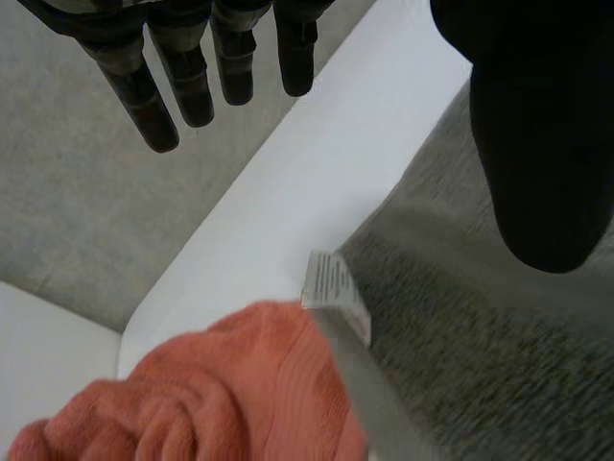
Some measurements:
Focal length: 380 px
Query: Let me know how far beyond the surface at (307, 349) the surface at (394, 44) sits along the viewing direction. (in centimeters) A rough figure will do. Spell it out.
Result: Twenty-one centimetres.
Query: Which one's nearer, the crumpled orange cloth at (221, 393) or the surface at (272, 258)?
Result: The crumpled orange cloth at (221, 393).
Query: Q: distance between the crumpled orange cloth at (221, 393) and the surface at (394, 44)? (in centimeters) A rough figure will do. Spell it out.
Result: Forty-one centimetres.
Query: distance the surface at (177, 380) and the surface at (307, 349)
(in centimeters) A rough figure will do. Spell it out.
Result: Eleven centimetres.
